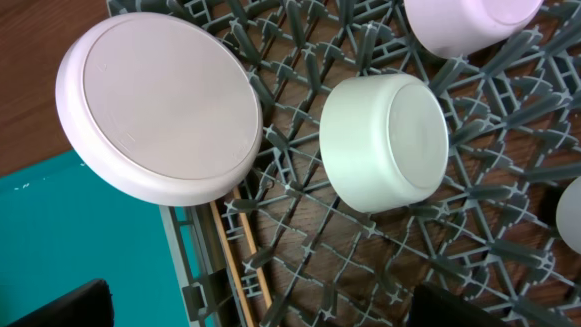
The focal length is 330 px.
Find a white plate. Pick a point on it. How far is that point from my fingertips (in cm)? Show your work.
Where the fingertips would meet: at (259, 297), depth ~ 9.5 cm
White plate: at (163, 110), depth ~ 26.5 cm
Forward = object depth - fingertip depth = 26.5 - 9.5 = 17.0 cm
Right of the fingertips ~ -7.9 cm
Down from the fingertips ~ -9.1 cm
Total distance = sqrt(forward**2 + right**2 + down**2) = sqrt(17.0**2 + (-7.9)**2 + (-9.1)**2) = 20.8 cm
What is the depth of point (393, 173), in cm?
22.4
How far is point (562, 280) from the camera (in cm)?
28.1
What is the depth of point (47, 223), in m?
0.44
